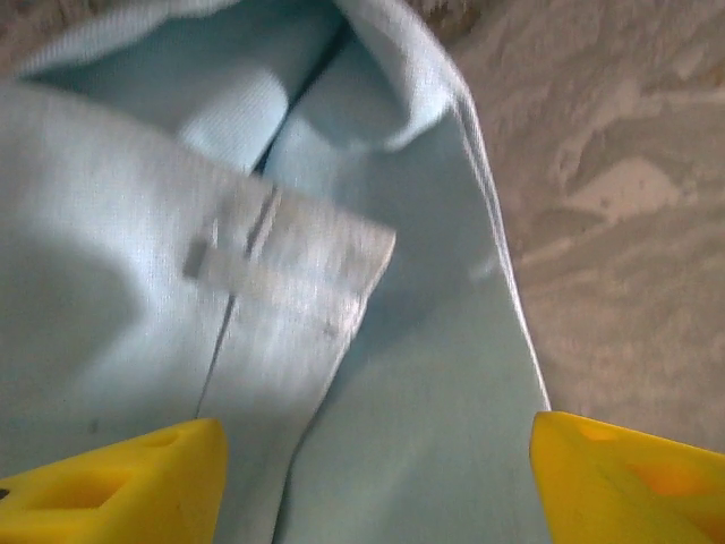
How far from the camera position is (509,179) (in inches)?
6.40

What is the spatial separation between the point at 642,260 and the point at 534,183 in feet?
0.147

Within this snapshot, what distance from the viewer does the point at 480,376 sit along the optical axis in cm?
15.5

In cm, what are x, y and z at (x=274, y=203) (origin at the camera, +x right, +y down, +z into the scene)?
(-2.6, -2.0, 12.6)

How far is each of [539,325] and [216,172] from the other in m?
0.116

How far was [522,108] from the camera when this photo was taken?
164 mm

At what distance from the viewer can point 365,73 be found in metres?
0.166

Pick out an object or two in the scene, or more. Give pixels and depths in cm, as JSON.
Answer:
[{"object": "cloth", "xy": [431, 375], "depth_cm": 15.8}]

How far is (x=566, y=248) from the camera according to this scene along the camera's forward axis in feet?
0.508

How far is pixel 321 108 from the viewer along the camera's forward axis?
16.8 centimetres

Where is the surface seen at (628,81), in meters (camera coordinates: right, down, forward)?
(0.093, -0.068, 0.157)

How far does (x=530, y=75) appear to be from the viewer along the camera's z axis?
165 millimetres

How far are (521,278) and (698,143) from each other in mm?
74

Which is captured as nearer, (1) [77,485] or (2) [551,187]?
(1) [77,485]

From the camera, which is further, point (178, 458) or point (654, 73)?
point (654, 73)

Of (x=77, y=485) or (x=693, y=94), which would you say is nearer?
(x=77, y=485)

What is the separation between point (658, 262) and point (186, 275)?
15.1 centimetres

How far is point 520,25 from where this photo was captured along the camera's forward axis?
16.9 cm
